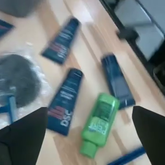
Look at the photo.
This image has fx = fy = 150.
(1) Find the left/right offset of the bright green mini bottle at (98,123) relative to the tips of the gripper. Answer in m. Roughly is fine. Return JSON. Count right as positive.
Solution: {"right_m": 0.02}
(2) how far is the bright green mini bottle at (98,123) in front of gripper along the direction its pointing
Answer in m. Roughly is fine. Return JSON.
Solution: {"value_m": 0.09}
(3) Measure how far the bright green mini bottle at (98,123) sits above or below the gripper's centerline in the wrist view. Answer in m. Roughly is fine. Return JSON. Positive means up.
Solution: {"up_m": -0.07}
